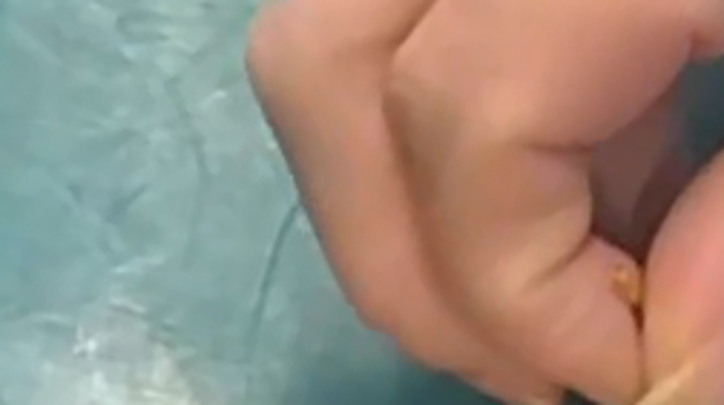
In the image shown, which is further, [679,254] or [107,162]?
[107,162]

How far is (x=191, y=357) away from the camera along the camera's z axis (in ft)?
0.751

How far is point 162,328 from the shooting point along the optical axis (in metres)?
0.230

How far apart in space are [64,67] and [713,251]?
117 millimetres

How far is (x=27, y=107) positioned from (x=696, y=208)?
115mm

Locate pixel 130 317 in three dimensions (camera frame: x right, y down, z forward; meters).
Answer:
(-0.031, 0.015, 0.230)

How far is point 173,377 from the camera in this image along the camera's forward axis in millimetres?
228

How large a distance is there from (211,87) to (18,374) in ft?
0.160

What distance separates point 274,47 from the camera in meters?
0.157

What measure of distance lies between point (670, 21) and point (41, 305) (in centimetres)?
11.6

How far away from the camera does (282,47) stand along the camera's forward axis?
0.514ft

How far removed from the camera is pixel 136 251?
23.3cm

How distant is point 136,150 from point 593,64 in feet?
0.360

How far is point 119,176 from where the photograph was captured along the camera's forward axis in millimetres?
238

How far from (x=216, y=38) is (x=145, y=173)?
23mm

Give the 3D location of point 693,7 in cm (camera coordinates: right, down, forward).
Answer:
(2.6, -1.5, 14.0)

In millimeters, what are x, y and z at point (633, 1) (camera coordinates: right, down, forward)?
(22, -16, 140)

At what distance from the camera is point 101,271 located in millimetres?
232

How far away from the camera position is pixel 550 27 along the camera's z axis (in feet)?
0.462
